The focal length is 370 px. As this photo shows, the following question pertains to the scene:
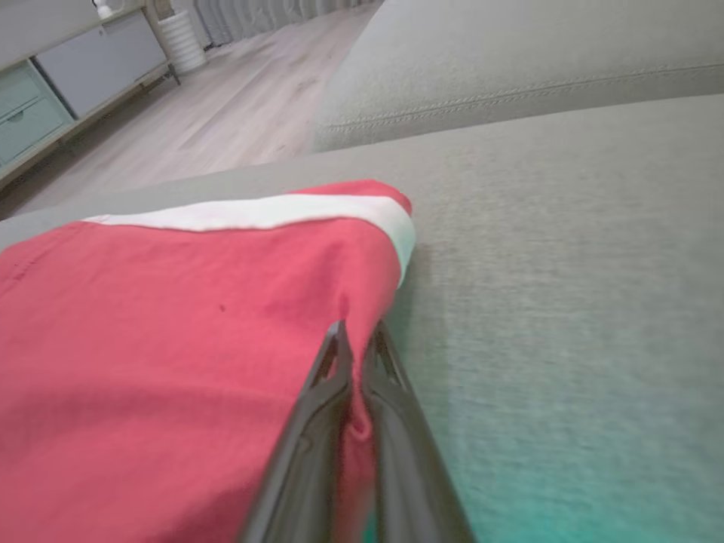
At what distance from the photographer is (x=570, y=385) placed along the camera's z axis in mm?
103

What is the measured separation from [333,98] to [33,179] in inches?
91.24

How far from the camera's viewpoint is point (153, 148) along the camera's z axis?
173.9 cm

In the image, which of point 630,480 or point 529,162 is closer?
point 630,480

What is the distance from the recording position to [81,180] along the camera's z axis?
5.614 feet

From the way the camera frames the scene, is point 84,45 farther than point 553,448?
Yes

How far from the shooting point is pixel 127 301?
145 millimetres

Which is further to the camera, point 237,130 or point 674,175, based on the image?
point 237,130

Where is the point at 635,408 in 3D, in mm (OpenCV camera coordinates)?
(71, 36, 95)

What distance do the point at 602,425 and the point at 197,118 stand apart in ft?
7.19

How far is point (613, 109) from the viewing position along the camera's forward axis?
0.730 ft

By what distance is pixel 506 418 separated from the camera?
10.0 cm

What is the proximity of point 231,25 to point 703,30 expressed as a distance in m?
3.87

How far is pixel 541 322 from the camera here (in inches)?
4.72

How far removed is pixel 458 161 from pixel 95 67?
259.1 centimetres

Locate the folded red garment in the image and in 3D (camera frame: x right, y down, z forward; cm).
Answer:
(133, 339), at (-8.3, 2.5, 13.0)

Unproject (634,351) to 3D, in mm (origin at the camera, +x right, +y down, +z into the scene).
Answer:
(78, 23, 106)

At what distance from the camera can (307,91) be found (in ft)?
5.68
